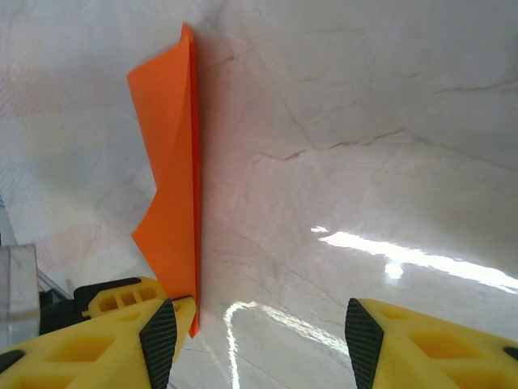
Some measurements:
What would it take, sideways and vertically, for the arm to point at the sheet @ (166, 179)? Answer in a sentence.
Move 5.0 cm left and 0.4 cm up.
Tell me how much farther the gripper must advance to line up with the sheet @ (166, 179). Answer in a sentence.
I'd say 9.0 cm.
